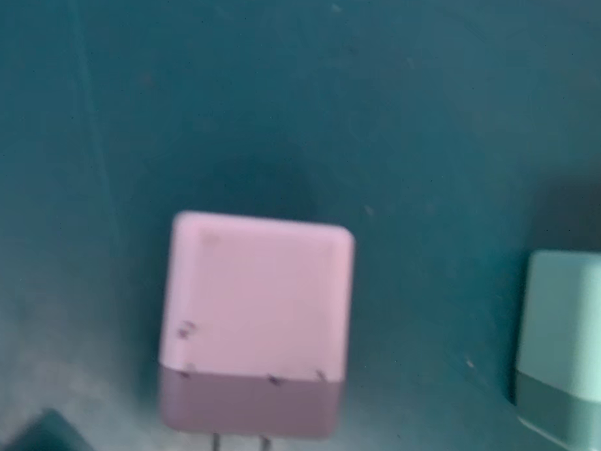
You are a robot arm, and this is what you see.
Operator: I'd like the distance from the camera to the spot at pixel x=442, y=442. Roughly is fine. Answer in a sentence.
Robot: The camera sees the spot at pixel x=442, y=442 at a depth of 13 cm.
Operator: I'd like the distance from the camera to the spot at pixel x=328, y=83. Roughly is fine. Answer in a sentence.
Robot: The camera sees the spot at pixel x=328, y=83 at a depth of 12 cm.
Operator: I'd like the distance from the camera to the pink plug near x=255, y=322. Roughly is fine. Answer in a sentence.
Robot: The camera sees the pink plug near x=255, y=322 at a depth of 10 cm.
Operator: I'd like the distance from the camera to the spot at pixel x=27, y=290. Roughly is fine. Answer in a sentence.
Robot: The camera sees the spot at pixel x=27, y=290 at a depth of 10 cm.
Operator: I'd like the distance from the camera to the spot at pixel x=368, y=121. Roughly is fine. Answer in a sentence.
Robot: The camera sees the spot at pixel x=368, y=121 at a depth of 12 cm.
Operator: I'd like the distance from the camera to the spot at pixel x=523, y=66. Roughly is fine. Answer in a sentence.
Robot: The camera sees the spot at pixel x=523, y=66 at a depth of 13 cm.
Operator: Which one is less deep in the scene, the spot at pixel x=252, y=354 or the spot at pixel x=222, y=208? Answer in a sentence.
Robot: Of the spot at pixel x=252, y=354 and the spot at pixel x=222, y=208, the shallower in depth is the spot at pixel x=252, y=354.
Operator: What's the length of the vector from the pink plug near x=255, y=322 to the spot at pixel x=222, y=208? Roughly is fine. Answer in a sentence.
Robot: The vector from the pink plug near x=255, y=322 to the spot at pixel x=222, y=208 has a length of 3 cm.
